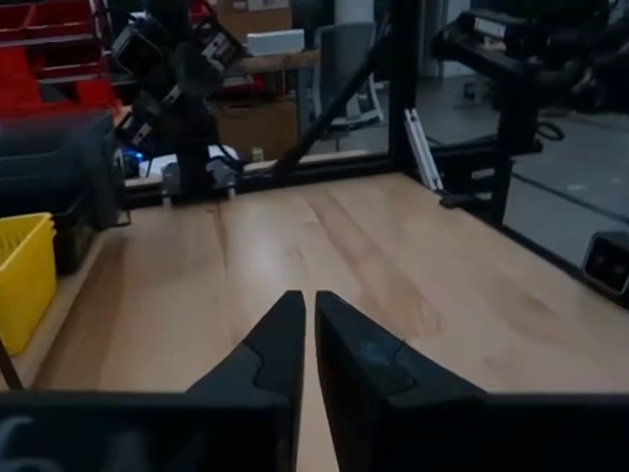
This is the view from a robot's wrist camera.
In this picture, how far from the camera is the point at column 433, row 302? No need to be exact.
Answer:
roughly 44 centimetres
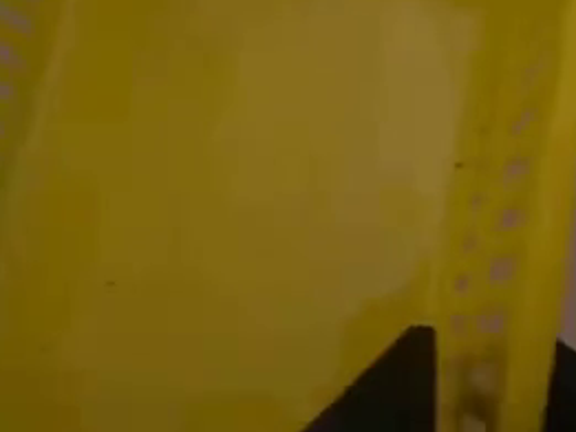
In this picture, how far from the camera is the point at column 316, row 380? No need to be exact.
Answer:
roughly 15 centimetres
